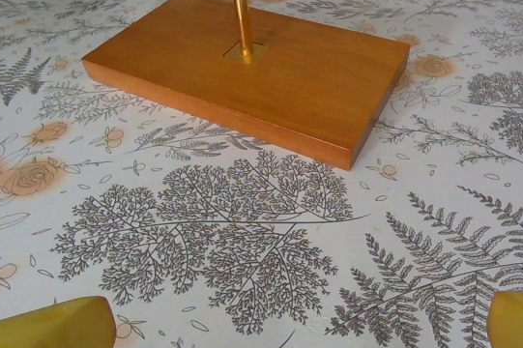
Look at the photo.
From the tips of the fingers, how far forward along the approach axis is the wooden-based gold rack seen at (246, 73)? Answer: 194 millimeters
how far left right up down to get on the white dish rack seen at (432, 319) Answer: Not in this picture
